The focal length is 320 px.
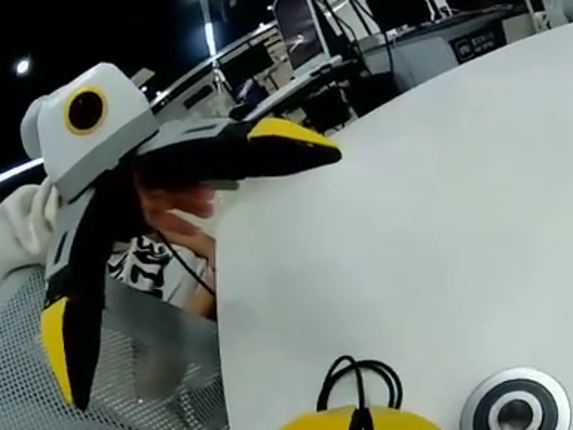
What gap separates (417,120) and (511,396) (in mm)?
383

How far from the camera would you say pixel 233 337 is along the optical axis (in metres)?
0.239

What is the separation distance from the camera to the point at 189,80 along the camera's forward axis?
477.7cm

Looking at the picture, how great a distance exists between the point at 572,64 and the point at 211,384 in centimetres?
62.4

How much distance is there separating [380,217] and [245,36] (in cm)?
530.1

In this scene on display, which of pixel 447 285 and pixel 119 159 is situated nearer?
pixel 447 285

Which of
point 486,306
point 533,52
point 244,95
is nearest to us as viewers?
point 486,306

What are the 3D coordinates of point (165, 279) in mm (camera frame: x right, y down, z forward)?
(-265, 128, 637)

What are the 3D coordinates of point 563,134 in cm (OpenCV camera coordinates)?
(23.2, -8.4, 19.1)

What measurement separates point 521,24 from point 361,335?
2.422 meters

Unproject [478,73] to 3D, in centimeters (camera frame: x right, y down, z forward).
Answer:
(31.6, -26.5, 44.0)

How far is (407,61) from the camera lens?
1.963 m

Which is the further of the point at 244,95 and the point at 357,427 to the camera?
the point at 244,95

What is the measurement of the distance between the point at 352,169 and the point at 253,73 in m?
3.321

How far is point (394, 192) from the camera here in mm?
270

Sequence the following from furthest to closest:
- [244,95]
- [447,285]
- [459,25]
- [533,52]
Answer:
[244,95] → [459,25] → [533,52] → [447,285]

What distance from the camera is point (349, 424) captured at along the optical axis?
0.258 ft

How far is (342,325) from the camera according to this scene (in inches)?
7.10

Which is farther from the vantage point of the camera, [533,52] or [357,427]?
[533,52]

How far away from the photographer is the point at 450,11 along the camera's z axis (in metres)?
2.074

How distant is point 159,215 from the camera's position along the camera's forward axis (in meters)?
0.240

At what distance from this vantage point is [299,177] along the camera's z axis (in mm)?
460

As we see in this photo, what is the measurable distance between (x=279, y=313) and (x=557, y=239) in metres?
0.195
